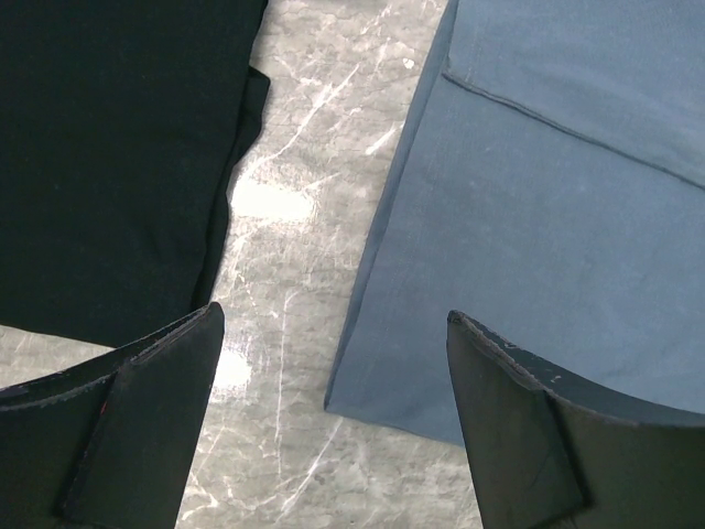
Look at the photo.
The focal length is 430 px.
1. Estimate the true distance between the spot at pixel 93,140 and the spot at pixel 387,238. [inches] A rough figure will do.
7
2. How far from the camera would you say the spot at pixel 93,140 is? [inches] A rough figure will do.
9
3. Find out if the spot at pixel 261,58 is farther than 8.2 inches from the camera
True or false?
true
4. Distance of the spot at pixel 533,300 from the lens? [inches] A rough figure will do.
12
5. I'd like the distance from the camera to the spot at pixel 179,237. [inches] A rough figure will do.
10
